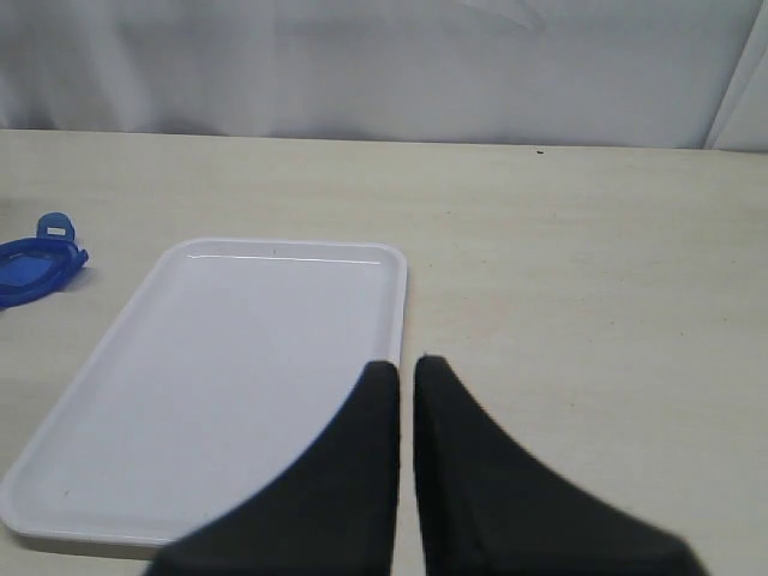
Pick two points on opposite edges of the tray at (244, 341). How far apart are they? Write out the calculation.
Physical span ≈ 29.1 cm
Edge pixels: (39, 537), (349, 243)
Span in the image = √((349 - 39)² + (537 - 243)²) = 427 px
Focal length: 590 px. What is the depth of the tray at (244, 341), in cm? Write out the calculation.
Distance from the camera = focal length × physical span / span in the image = 590 × 29.1 / 427 = 40.2 cm
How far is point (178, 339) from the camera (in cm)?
42.1
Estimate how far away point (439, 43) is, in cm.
63.9
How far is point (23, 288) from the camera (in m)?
0.464
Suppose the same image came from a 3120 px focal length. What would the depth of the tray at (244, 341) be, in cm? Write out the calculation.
Distance from the camera = focal length × physical span / span in the image = 3120 × 29.1 / 427 = 212.6 cm
